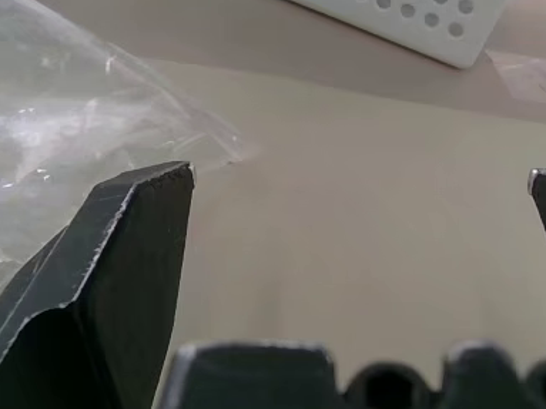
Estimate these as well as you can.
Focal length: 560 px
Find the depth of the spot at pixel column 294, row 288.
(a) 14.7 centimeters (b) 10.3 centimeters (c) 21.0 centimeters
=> (a) 14.7 centimeters
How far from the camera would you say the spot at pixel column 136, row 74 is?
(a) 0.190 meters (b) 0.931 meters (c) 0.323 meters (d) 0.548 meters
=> (a) 0.190 meters
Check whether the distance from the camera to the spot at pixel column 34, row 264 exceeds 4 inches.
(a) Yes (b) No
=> (b) No
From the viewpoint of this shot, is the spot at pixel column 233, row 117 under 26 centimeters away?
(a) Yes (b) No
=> (a) Yes
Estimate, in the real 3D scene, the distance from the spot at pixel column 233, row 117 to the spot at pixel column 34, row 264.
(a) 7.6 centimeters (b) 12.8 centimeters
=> (b) 12.8 centimeters
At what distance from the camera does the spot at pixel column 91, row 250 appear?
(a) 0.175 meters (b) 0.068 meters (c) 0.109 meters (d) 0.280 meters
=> (b) 0.068 meters
